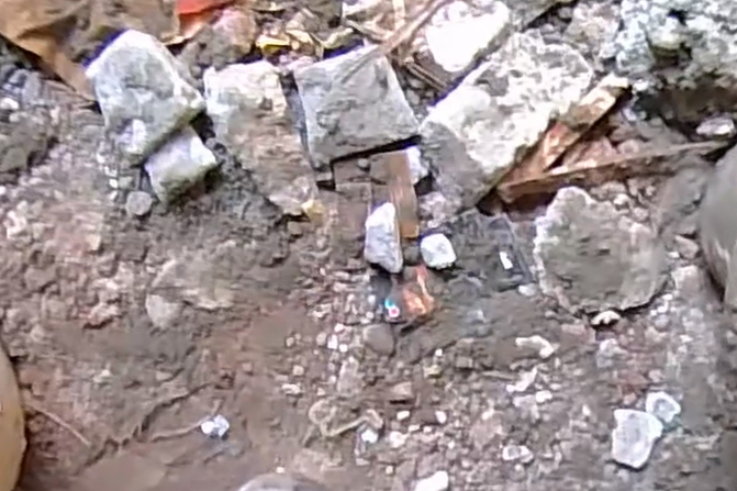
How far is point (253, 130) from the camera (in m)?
0.568
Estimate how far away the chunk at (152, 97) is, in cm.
56.9
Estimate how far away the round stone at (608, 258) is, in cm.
62.0
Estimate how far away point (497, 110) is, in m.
0.586
